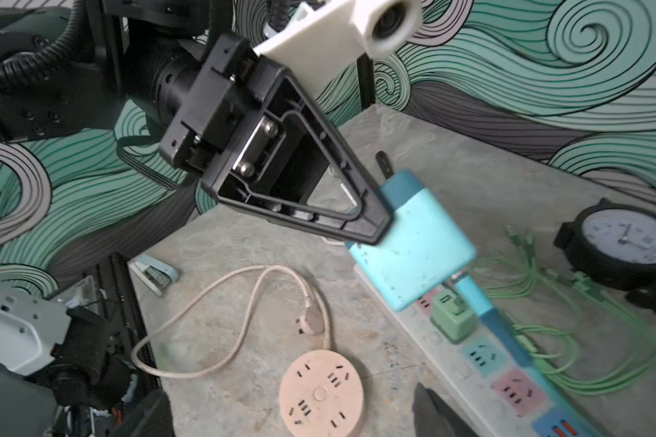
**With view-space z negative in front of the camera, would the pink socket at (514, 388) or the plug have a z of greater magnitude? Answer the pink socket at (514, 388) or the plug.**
the pink socket

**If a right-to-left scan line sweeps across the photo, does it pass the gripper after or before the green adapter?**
after

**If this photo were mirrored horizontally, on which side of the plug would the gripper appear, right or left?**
right

